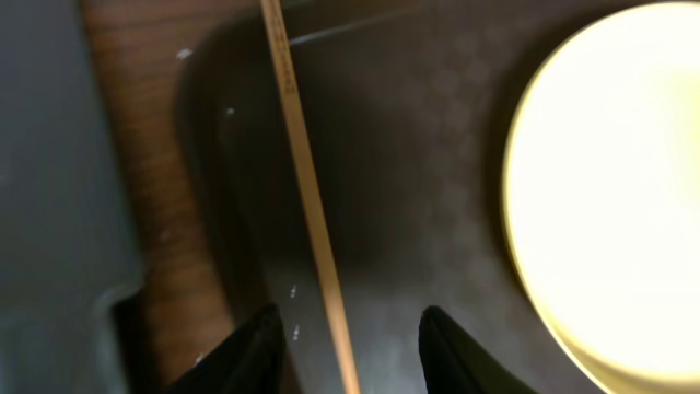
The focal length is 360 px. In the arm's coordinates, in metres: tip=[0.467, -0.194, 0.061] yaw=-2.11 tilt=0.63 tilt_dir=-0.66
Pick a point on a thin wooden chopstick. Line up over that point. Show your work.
Thin wooden chopstick: at (312, 208)
Going straight down, the gripper lands at: (338, 298)
Gap right in the image ≈ -0.013 m
Gap up in the image ≈ 0.040 m
Image right, in the arm's axes = (cos(yaw), sin(yaw)) = (cos(-2.11), sin(-2.11)) = (-0.513, -0.858)
Image up, in the arm's axes = (-sin(yaw), cos(yaw)) = (0.858, -0.513)
Move = gap right × image right + gap up × image up = -0.013 × (-0.513, -0.858) + 0.040 × (0.858, -0.513) = (0.041, -0.009) m
New position = tip + move = (0.467, -0.194) + (0.041, -0.009) = (0.508, -0.203) m
Length of the move = √(0.041² + (-0.009)²) = 0.042 m
Already lined up (within 0.02 m)? 0.042 ≥ 0.02, so no
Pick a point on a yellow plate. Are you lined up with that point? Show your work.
Yellow plate: at (613, 187)
Going straight down, the gripper lands at: (338, 298)
Gap right in the image ≈ 0.133 m
Gap up in the image ≈ 0.053 m
Image right, in the arm's axes = (cos(yaw), sin(yaw)) = (cos(-2.11), sin(-2.11)) = (-0.513, -0.858)
Image up, in the arm's axes = (-sin(yaw), cos(yaw)) = (0.858, -0.513)
Move = gap right × image right + gap up × image up = 0.133 × (-0.513, -0.858) + 0.053 × (0.858, -0.513) = (-0.023, -0.141) m
New position = tip + move = (0.467, -0.194) + (-0.023, -0.141) = (0.444, -0.335) m
Length of the move = √((-0.023)² + (-0.141)²) = 0.143 m
Lined up (within 0.02 m)? 0.143 ≥ 0.02, so no
